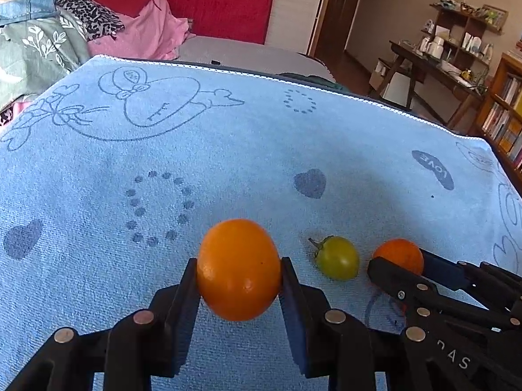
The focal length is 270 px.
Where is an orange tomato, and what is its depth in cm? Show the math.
Location: (238, 256)
Edges: (197, 270), (280, 270)
Apparent size = 280 - 197 = 83 px
Actual size: about 3.4 cm
Depth = focal length * actual size / apparent size = 270 * 3.4 / 83 = 11.1 cm
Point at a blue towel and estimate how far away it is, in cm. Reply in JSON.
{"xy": [88, 210], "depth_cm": 17.1}
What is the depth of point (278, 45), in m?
2.833
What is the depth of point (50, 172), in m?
0.186
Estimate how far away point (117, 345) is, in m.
0.062
